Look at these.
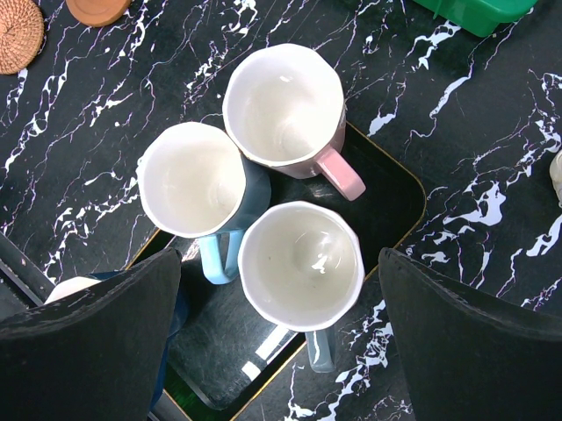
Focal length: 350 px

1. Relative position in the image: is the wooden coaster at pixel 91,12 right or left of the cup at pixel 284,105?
Left
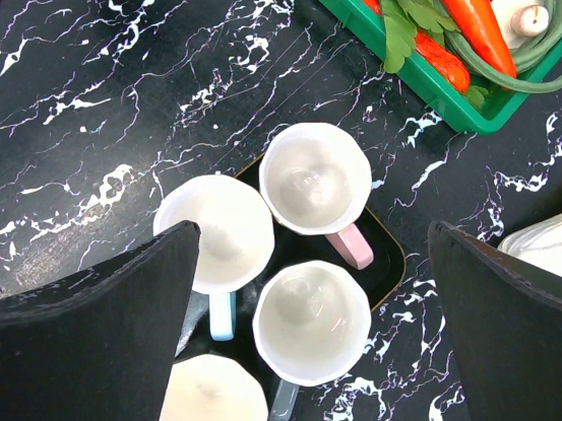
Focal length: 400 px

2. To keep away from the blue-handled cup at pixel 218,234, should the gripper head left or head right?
Right
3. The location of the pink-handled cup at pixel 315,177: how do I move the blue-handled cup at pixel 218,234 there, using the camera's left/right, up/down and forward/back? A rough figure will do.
Right 3 inches, then up 2 inches, then forward 2 inches
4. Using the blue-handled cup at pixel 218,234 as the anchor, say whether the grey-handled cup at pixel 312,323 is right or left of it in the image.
Right
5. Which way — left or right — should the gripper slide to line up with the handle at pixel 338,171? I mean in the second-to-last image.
Right
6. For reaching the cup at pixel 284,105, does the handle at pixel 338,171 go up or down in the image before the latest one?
Up
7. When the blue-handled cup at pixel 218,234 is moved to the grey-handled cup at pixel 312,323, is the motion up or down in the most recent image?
Down
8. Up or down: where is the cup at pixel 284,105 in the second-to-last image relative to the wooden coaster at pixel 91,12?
Down
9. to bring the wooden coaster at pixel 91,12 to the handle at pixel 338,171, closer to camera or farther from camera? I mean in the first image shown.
Closer
